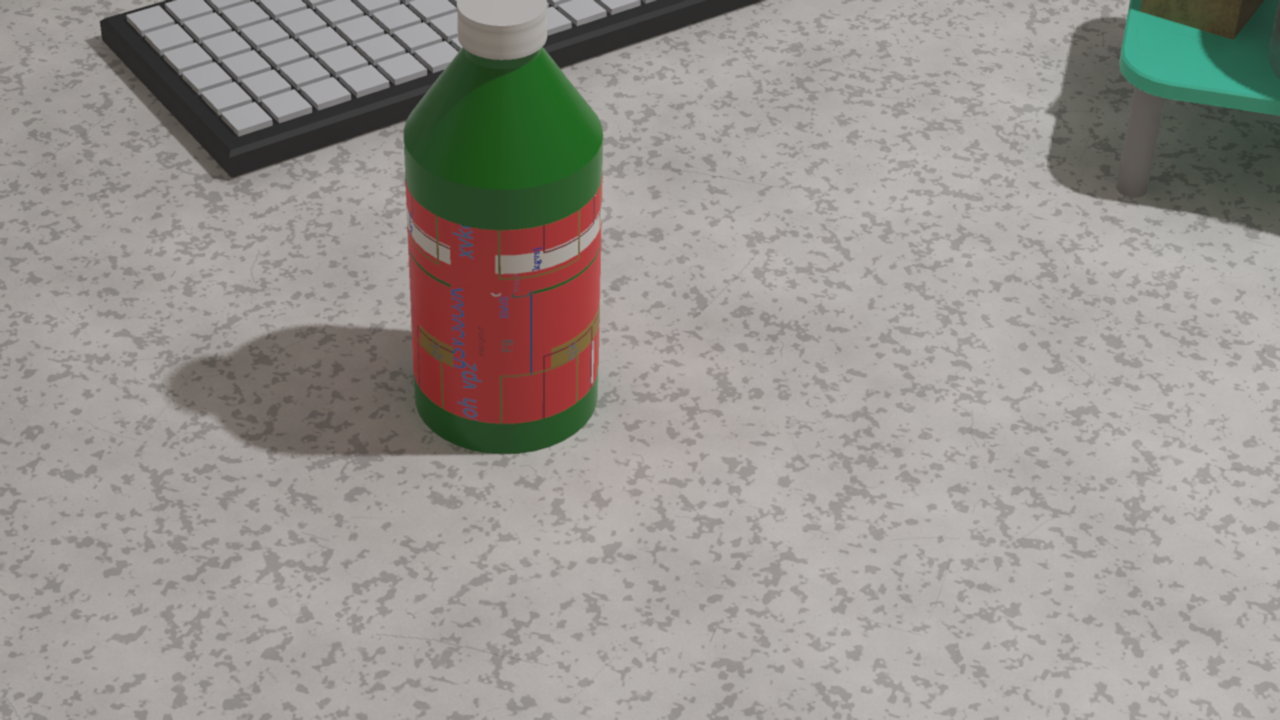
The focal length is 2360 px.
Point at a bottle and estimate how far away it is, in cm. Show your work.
Pixel: (504, 239)
Endpoints: (407, 227), (601, 227)
Apparent size = 601 − 407 = 194 px
True size ≈ 6.8 cm
Depth = focal length × true size ÷ apparent size = 2360 × 6.8 ÷ 194 = 82.7 cm
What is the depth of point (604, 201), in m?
0.99
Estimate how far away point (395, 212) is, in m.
0.98
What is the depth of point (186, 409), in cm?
88.3
